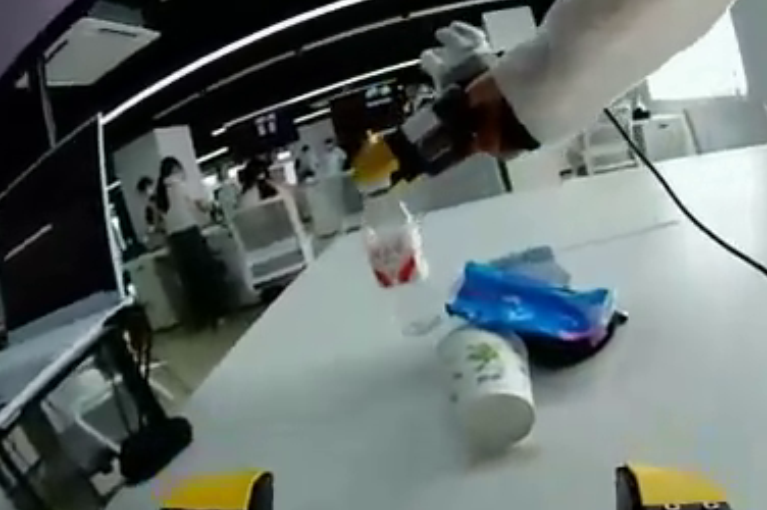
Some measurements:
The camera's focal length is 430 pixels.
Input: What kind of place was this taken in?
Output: An indoor office or lab
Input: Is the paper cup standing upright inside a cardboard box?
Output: No, it isn't in a box.
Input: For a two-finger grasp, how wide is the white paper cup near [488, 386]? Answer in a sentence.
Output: The span of the white paper cup near [488, 386] from edge to edge is 5.5 cm.
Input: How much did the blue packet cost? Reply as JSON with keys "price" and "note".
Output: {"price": null, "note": "can't tell the price from the photo"}
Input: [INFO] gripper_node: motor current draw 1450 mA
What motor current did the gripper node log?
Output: 1450 mA
